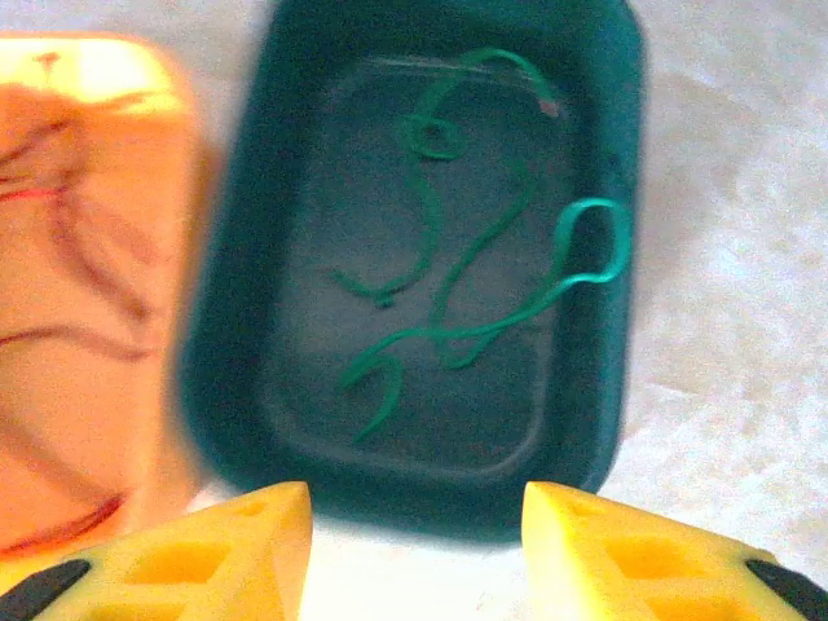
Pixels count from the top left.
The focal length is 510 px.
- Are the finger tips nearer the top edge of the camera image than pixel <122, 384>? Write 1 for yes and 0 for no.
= 0
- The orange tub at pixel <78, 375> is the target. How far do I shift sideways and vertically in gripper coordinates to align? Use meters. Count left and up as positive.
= (+0.168, -0.064)
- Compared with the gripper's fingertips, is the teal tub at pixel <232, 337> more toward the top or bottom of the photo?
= top
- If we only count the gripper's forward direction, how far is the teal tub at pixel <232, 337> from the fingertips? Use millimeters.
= 114
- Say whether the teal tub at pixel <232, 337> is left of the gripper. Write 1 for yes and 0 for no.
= 1
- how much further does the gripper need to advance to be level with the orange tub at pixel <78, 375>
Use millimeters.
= 146
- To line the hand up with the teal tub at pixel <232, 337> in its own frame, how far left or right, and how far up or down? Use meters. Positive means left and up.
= (+0.074, -0.025)
